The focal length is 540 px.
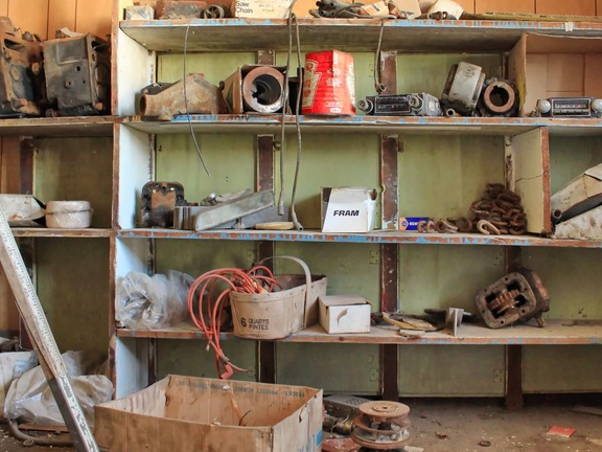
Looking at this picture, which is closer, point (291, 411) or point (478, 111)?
point (291, 411)

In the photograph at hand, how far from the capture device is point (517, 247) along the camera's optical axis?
2816mm

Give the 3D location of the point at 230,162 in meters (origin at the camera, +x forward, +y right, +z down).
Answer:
(2.93, -0.38, -0.34)

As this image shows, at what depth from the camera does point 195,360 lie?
297 centimetres

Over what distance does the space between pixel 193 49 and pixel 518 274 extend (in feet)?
6.64

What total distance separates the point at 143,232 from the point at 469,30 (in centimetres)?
180

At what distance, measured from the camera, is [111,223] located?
9.29 feet

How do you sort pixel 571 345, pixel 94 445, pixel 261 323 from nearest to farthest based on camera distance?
pixel 94 445
pixel 261 323
pixel 571 345

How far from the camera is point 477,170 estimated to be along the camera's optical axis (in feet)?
9.35

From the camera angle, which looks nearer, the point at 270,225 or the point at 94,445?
the point at 94,445

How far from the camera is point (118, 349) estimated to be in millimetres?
2576

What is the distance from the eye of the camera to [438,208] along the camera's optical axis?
2861mm

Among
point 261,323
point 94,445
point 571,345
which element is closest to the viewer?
point 94,445

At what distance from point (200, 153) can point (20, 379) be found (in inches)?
55.0

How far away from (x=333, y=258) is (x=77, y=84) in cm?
152

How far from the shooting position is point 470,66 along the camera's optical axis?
2.51 m

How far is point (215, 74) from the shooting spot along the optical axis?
2.93 meters

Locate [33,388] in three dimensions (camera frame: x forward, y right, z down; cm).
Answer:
(259, -126, 77)

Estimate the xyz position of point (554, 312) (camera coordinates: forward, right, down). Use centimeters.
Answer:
(282, 133, 45)

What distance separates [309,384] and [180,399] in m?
0.87

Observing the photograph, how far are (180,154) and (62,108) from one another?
612mm

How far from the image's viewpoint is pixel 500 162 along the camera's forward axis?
9.32 feet

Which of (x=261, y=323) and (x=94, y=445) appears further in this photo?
(x=261, y=323)
